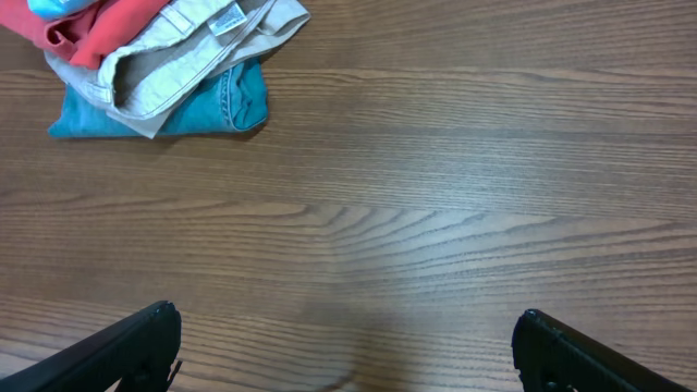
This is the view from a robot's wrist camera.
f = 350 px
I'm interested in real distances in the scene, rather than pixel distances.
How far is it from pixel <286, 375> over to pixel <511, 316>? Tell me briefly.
~22.5 centimetres

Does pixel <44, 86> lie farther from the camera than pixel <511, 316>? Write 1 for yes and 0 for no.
1

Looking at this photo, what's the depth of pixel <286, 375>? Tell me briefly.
Close to 34.6 centimetres.

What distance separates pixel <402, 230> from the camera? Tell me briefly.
36.3 centimetres from the camera.

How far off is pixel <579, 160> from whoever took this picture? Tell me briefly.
35.8 centimetres from the camera.

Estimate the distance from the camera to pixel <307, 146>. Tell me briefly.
Roughly 39.3 centimetres.

